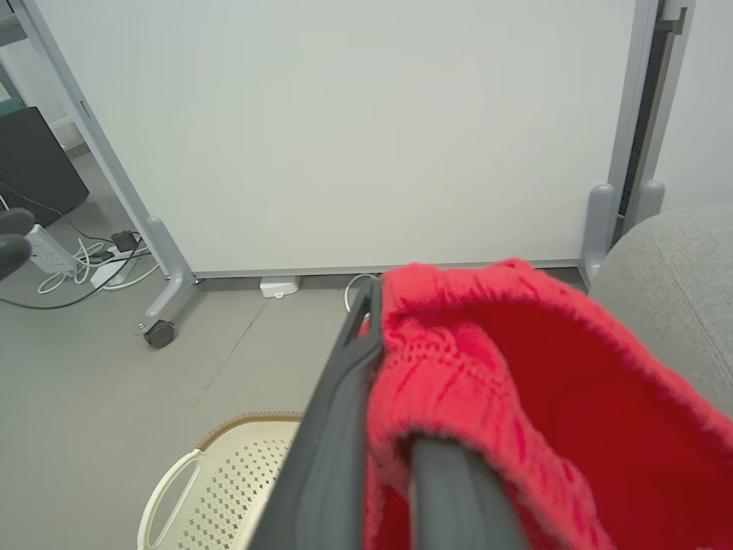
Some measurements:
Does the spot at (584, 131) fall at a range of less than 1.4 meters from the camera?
Yes
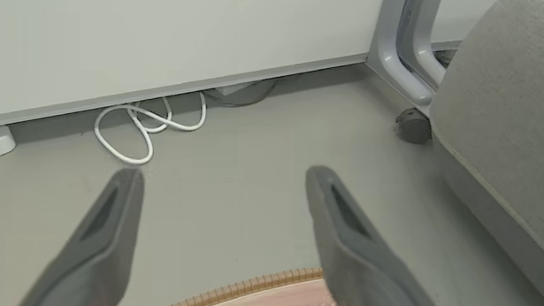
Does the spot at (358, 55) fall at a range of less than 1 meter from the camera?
Yes
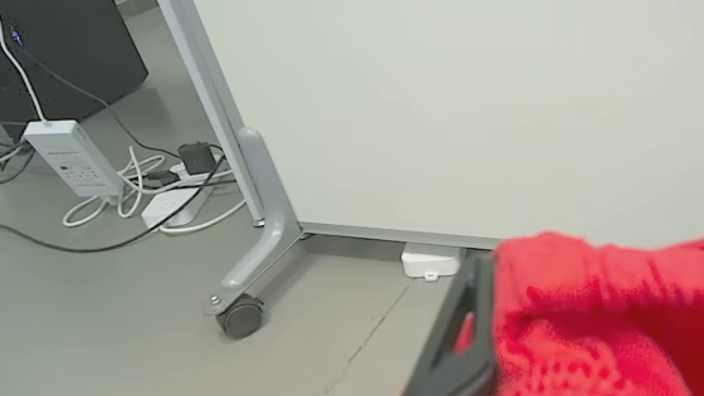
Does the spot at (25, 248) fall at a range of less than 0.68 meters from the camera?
No
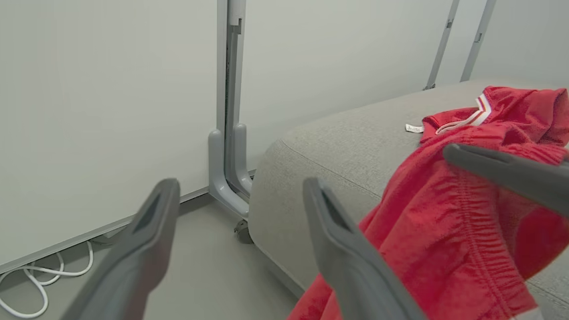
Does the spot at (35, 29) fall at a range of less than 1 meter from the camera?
Yes
